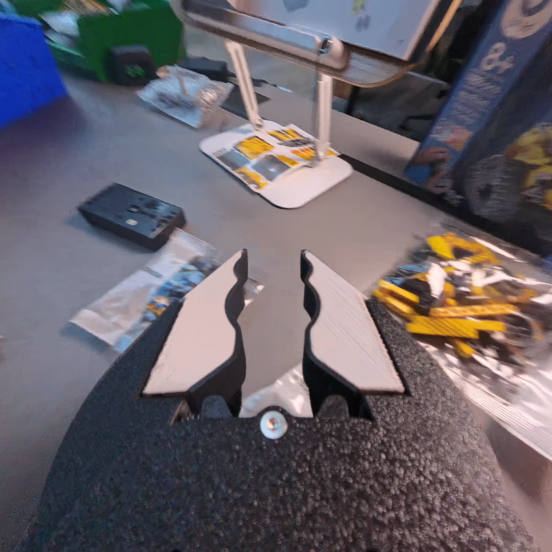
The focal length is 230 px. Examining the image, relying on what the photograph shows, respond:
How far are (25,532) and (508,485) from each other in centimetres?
32.7

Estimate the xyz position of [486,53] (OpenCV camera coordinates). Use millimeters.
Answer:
(229, -242, 252)

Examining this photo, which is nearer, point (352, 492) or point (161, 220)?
point (352, 492)

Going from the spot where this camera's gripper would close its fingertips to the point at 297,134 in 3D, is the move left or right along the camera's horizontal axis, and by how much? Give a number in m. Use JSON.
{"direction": "right", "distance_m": 0.040}

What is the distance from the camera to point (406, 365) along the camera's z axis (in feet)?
0.226

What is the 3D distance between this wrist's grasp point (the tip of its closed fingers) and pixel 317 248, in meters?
0.146

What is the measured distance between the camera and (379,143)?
44.4cm

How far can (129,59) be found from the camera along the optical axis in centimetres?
47.9

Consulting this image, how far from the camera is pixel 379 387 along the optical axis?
0.064 meters

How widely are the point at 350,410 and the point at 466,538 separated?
30mm

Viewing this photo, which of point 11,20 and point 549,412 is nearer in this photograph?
point 549,412

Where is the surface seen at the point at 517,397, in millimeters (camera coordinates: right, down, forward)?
(196, 98, 188)

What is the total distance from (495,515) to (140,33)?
837 mm

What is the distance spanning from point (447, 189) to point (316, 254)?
235 mm

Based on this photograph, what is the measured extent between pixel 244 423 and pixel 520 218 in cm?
40.1

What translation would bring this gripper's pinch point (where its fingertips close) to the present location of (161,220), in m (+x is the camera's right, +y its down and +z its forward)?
(-0.131, -0.049, 0.112)

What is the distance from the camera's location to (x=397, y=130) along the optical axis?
1.999 meters

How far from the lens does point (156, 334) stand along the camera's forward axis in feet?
0.258

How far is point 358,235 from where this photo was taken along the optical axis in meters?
0.305

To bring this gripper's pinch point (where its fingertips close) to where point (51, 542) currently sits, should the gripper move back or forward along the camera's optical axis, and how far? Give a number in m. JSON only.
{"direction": "back", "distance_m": 0.115}

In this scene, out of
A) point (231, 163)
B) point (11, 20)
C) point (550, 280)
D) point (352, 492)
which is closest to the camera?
point (352, 492)

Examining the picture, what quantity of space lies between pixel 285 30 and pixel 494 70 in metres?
0.233

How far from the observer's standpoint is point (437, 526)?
3.9 centimetres

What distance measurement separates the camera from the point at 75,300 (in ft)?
0.749

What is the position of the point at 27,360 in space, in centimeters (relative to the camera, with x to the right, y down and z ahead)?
(-20.9, 7.1, 19.5)

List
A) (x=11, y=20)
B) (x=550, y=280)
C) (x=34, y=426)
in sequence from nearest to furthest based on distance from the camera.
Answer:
(x=34, y=426) → (x=550, y=280) → (x=11, y=20)

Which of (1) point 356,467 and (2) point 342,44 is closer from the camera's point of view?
(1) point 356,467
